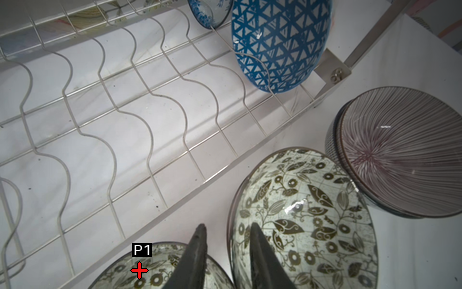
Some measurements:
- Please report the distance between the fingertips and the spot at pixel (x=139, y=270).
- about 0.096 meters
